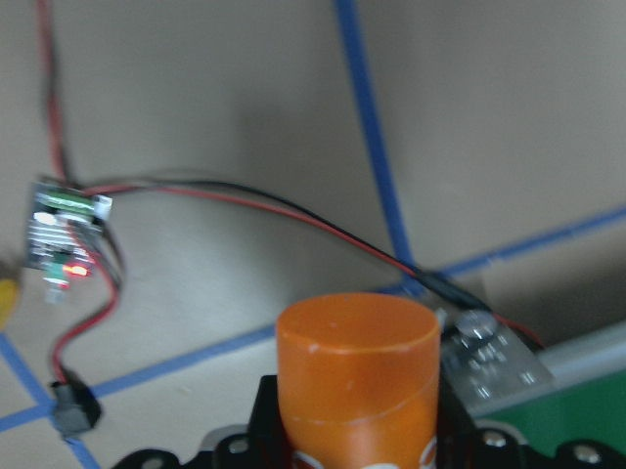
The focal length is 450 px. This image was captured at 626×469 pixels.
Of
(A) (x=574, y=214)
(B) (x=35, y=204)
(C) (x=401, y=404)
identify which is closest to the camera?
(C) (x=401, y=404)

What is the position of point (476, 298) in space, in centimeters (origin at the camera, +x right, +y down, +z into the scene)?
(10.3, 4.0, 28.9)

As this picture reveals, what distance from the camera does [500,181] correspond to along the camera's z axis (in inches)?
10.39

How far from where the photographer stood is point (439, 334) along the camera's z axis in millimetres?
128

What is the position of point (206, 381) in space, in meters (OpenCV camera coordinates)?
(-0.070, 0.094, 0.292)

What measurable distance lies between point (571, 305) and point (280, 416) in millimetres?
249

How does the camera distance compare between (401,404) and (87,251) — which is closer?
(401,404)

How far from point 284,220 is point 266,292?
0.155 ft

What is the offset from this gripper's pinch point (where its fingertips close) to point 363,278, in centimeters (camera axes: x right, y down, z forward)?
(1.7, -3.1, 11.7)

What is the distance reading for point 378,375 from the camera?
11.2 centimetres

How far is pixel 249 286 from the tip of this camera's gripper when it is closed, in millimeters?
126

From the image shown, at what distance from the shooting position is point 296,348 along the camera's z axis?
0.119 meters

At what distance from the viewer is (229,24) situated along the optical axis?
0.726 ft

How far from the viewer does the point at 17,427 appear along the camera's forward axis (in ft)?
0.955

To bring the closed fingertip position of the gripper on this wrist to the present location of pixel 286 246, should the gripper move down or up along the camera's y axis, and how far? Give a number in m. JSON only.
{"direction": "up", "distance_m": 0.051}

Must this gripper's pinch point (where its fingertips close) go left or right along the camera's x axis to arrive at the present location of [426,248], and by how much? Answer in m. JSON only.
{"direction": "right", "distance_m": 0.055}

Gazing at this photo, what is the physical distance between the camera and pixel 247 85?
0.761ft

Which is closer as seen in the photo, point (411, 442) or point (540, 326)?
point (411, 442)

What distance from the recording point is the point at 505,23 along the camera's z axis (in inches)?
9.19

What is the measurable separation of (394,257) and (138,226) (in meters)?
0.149

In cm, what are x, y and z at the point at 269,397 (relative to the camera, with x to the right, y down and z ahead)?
(-1.4, 4.9, 13.8)

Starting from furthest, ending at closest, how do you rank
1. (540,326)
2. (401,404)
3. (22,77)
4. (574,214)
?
(540,326)
(574,214)
(22,77)
(401,404)

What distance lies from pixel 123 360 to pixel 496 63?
0.905ft

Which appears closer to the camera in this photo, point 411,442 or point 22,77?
point 411,442

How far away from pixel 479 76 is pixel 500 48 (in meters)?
0.017

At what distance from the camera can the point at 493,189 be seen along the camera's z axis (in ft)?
0.870

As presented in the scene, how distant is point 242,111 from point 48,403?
0.222 meters
